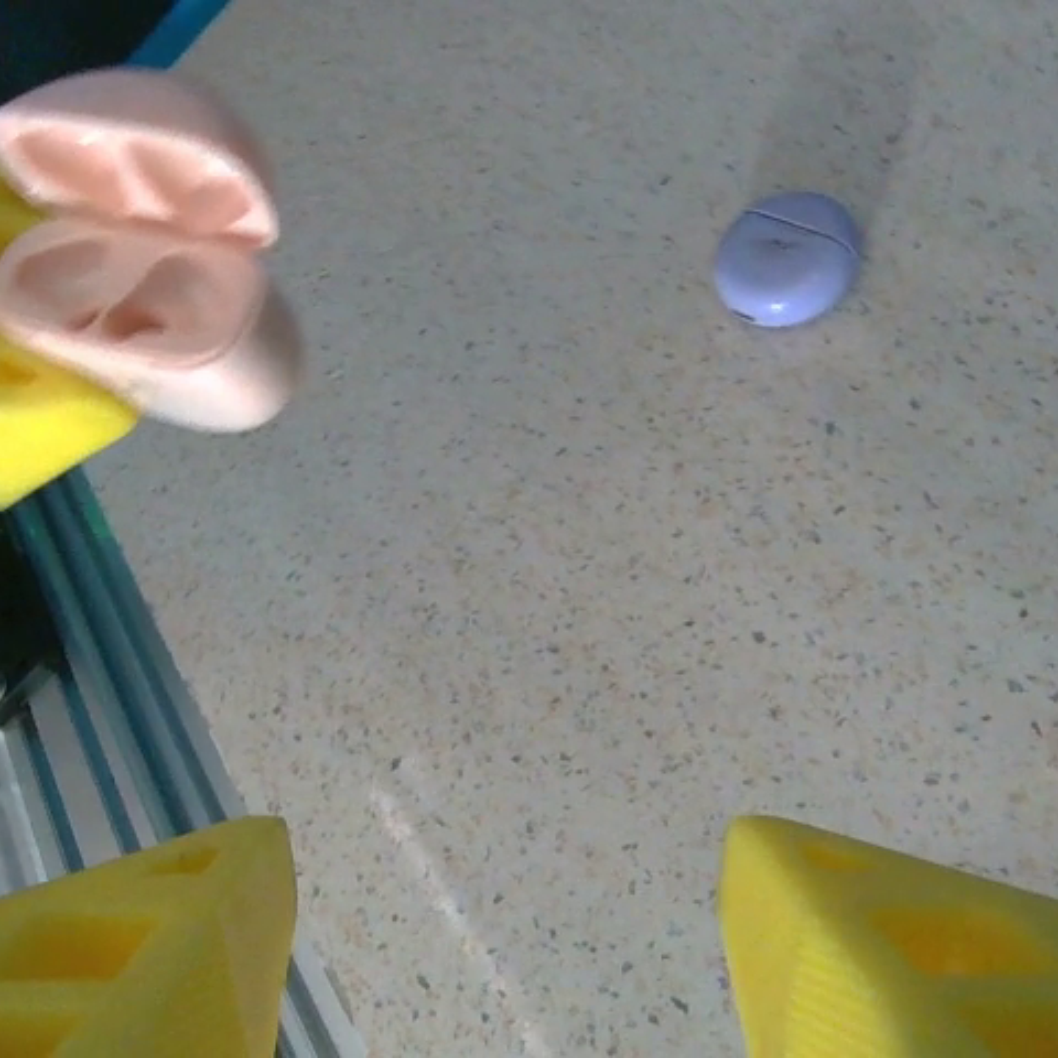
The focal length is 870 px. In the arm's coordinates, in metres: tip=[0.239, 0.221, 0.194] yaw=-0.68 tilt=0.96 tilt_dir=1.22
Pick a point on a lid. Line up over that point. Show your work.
Lid: pixel (120, 144)
Where the gripper would land: (778, 897)
Offset right in the picture: about -0.039 m
Offset up in the picture: about 0.089 m
Picture right, in the arm's axes = (cos(yaw), sin(yaw)) = (cos(-0.68), sin(-0.68)) = (0.778, -0.629)
Picture up, in the arm's axes = (-sin(yaw), cos(yaw)) = (0.629, 0.778)
Move = offset right * picture right + offset up * picture up = -0.039 * (0.778, -0.629) + 0.089 * (0.629, 0.778) = (0.026, 0.094) m
Target = tip + move = (0.239, 0.221) + (0.026, 0.094) = (0.265, 0.315) m
Distance to move = sqrt(0.026^2 + 0.094^2) = 0.098 m
Lined up already (within 0.02 m)? 0.098 >= 0.02, so no
